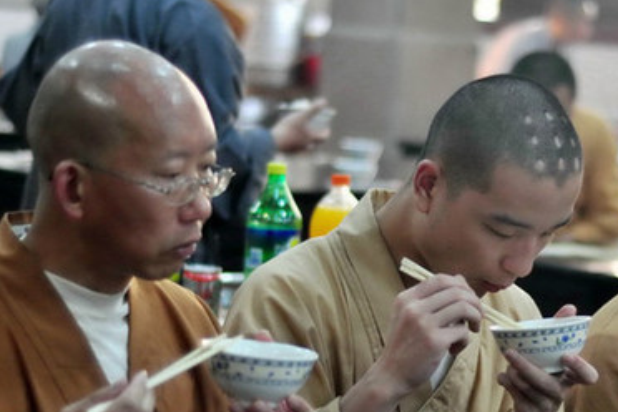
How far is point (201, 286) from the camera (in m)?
3.650
